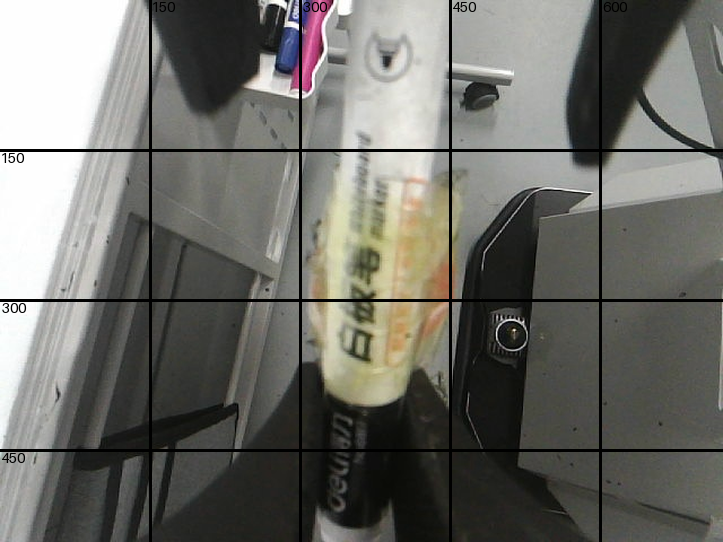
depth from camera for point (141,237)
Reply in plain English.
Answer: 35.0 centimeters from the camera.
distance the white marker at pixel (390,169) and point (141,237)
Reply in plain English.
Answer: About 30.1 centimeters.
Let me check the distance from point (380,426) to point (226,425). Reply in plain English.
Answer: 52.2 centimeters
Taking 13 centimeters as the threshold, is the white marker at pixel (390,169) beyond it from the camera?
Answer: no
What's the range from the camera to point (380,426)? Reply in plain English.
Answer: About 9.6 centimeters.
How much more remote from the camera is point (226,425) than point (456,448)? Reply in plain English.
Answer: Estimated 49.3 centimeters.
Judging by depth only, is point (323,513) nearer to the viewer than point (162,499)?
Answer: yes
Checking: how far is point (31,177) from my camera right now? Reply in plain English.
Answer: It's 22.6 centimeters away.
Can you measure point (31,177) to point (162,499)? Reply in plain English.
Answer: Roughly 30.4 centimeters in a straight line.
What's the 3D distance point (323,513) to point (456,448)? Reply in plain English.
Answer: Looks like 3.1 centimeters.
